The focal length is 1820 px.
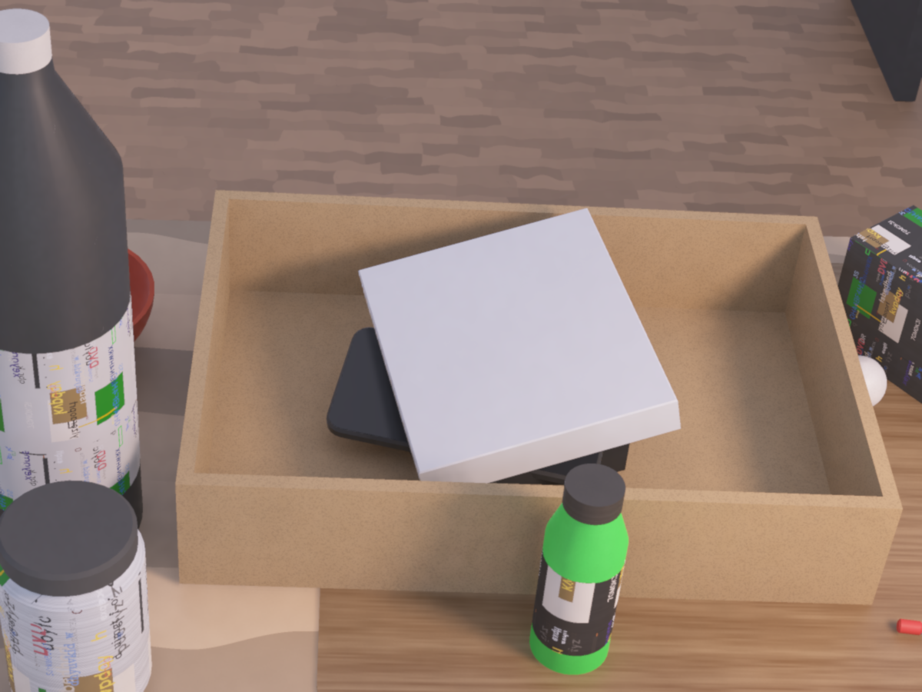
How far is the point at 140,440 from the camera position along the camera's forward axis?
106.5 cm

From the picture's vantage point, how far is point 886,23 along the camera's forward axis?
2.92 m

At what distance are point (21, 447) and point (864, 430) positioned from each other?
1.484 ft

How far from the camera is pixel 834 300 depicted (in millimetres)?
1090

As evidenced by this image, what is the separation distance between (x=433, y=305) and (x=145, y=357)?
19.0 centimetres

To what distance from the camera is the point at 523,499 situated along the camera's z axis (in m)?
0.94

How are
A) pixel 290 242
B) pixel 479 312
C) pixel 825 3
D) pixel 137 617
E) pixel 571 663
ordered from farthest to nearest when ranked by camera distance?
pixel 825 3 > pixel 290 242 > pixel 479 312 > pixel 571 663 > pixel 137 617

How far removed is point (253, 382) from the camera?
1104 millimetres

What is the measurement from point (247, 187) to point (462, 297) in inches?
61.24

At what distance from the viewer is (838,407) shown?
1.06 meters

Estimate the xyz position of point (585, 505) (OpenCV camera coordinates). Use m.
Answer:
(0.060, 0.077, 0.881)

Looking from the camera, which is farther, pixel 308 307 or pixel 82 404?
pixel 308 307

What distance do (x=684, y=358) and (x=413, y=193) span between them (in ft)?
4.85

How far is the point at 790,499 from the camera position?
95.6 centimetres

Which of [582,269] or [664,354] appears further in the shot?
[664,354]

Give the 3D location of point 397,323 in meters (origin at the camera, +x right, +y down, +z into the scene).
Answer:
(-0.037, -0.013, 1.059)

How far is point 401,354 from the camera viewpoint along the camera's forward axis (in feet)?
3.41

